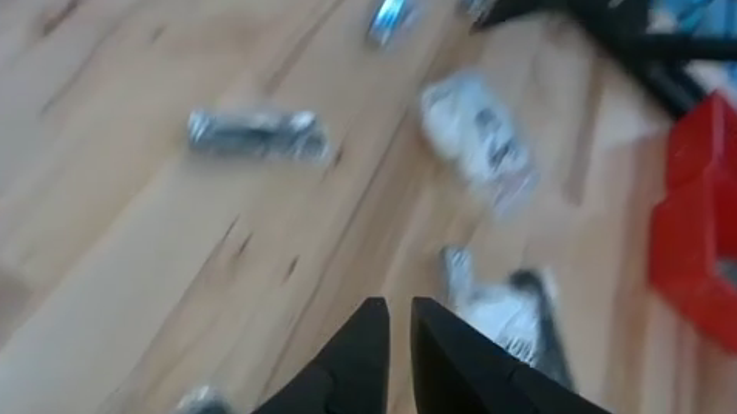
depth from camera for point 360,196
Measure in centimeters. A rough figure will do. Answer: ~30 centimeters
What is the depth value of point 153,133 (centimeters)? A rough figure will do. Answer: ~24 centimeters
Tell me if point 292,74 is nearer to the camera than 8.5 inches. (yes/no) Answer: no
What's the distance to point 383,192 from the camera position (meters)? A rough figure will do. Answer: ~0.31 meters
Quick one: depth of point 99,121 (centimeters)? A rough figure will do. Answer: ~23 centimeters
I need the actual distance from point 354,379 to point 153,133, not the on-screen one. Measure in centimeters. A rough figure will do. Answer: ~21 centimeters
